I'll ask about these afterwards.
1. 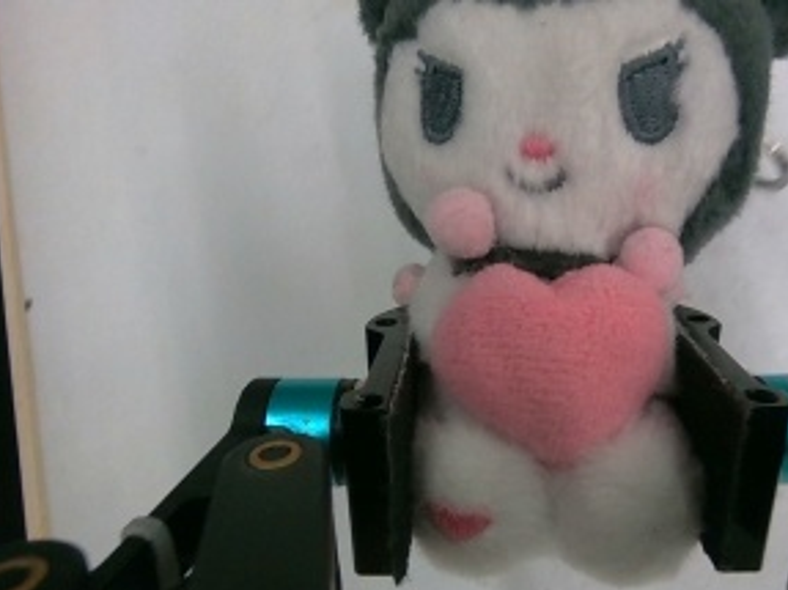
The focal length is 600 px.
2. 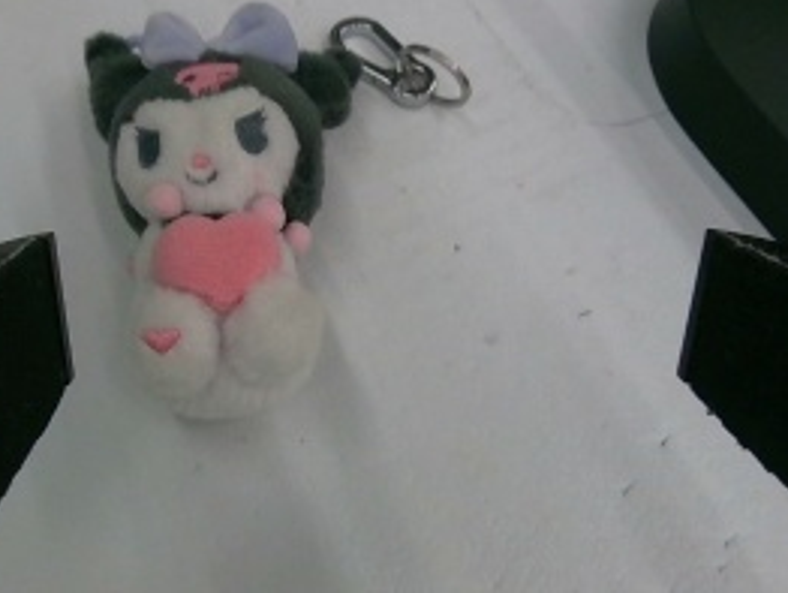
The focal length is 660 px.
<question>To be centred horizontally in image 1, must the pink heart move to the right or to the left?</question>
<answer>left</answer>
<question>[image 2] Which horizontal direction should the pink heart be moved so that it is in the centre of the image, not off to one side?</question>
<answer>right</answer>
